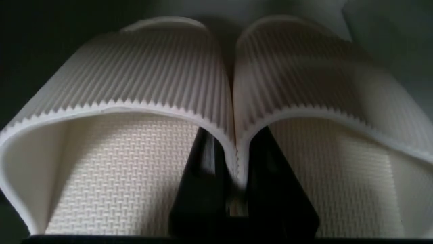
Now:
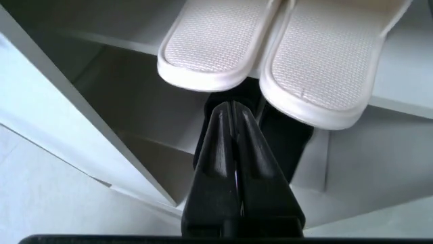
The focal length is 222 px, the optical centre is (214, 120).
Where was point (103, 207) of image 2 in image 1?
out of view
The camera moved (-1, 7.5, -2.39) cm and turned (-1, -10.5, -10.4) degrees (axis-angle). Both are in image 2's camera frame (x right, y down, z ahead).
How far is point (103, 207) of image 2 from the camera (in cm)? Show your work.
Same point in image 1: out of view, so can't triangulate
Depth ≈ 67.7 cm
